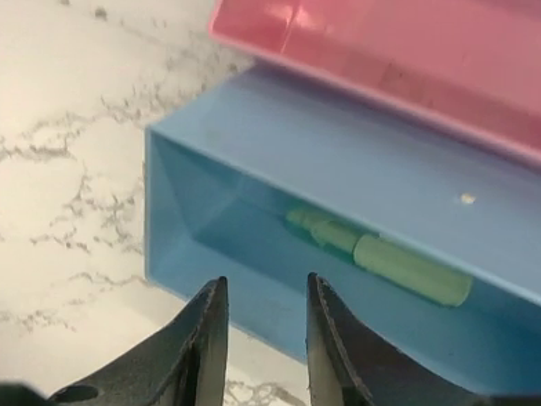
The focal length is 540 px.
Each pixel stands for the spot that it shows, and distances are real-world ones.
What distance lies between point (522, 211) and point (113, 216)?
20.4cm

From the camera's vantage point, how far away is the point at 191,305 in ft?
0.39

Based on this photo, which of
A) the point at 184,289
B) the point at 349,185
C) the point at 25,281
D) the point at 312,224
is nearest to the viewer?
the point at 349,185

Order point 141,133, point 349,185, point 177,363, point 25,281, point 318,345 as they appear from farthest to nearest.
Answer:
1. point 25,281
2. point 141,133
3. point 349,185
4. point 318,345
5. point 177,363

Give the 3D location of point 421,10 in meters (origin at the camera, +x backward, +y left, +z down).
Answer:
(-0.237, -0.066, -0.083)

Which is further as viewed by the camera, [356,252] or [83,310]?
[83,310]

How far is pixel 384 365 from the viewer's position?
0.09 metres

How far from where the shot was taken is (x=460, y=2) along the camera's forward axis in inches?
9.11

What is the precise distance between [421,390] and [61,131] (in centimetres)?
27.3

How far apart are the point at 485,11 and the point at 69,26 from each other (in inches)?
8.36

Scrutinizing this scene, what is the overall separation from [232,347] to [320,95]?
5.34 inches

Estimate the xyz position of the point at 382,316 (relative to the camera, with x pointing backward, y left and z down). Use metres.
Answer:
(-0.221, -0.046, 0.047)

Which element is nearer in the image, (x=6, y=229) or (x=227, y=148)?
(x=227, y=148)

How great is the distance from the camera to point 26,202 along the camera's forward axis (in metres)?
0.31

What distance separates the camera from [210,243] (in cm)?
23.8

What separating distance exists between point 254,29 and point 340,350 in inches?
6.69

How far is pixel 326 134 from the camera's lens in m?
0.19

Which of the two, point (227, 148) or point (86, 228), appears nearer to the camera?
point (227, 148)

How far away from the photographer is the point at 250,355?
268mm

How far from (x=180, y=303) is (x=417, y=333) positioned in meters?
0.12

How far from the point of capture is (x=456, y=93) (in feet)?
0.76

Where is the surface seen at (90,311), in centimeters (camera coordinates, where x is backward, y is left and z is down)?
(-29.6, 9.9, 6.0)

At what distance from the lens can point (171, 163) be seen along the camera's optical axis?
0.20 metres
